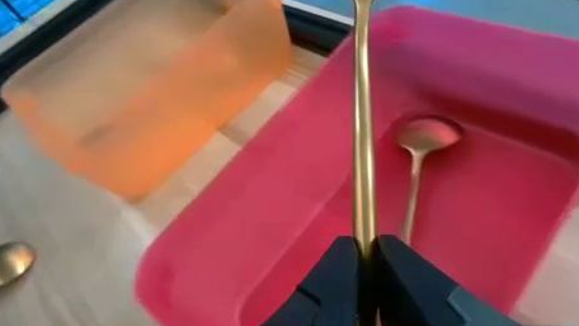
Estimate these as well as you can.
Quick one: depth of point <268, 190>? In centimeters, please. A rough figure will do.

around 21 cm

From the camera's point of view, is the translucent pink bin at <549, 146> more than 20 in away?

no

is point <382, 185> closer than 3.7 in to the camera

no

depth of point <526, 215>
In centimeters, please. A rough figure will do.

around 19 cm

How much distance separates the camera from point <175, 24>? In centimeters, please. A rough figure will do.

around 38 cm

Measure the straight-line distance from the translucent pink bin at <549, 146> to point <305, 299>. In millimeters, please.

around 189 mm

